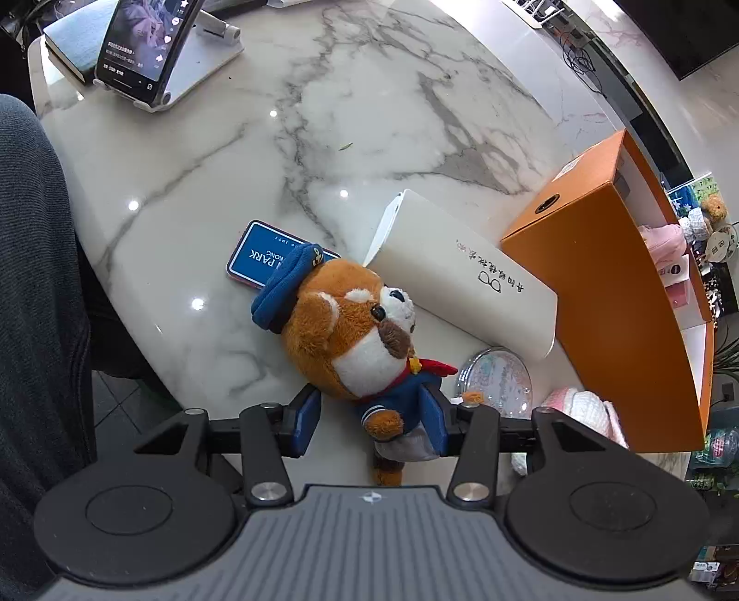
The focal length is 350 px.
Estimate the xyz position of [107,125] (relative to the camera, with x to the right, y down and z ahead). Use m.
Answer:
(-0.186, -0.129, 0.165)

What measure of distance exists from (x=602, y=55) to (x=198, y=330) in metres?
2.141

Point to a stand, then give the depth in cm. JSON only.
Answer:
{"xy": [202, 63], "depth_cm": 19.9}

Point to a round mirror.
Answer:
(493, 381)

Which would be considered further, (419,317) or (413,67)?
(413,67)

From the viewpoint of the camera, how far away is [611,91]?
1.211m

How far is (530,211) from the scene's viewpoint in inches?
11.23

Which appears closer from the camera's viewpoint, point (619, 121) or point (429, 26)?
point (429, 26)

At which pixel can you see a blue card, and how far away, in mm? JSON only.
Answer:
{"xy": [262, 254], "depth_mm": 187}

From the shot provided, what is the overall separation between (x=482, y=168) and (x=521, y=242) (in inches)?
3.76

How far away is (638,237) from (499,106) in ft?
0.901

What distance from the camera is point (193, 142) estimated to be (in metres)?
0.192

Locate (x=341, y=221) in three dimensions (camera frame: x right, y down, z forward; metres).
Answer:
(-0.019, -0.057, 0.224)

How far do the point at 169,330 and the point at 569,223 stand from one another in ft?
0.882

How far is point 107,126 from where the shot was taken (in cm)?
16.6

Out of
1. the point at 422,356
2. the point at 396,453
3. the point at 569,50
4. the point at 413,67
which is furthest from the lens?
the point at 569,50

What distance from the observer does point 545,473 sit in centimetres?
6.0

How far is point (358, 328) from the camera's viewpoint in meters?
0.133

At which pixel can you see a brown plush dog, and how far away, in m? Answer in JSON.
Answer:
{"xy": [352, 332], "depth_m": 0.133}

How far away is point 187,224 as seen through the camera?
181 mm

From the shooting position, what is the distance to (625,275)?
0.202m
